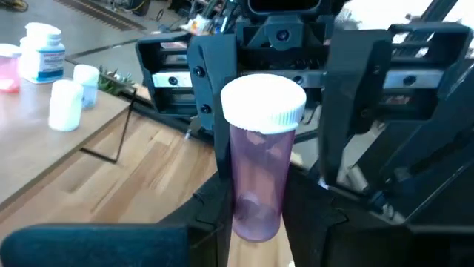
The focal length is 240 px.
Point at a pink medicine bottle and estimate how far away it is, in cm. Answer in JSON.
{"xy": [262, 97], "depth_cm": 7.9}
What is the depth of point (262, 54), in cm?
14.8
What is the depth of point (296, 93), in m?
0.080
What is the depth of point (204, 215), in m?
0.062
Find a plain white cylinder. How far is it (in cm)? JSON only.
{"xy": [67, 92], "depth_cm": 30.0}
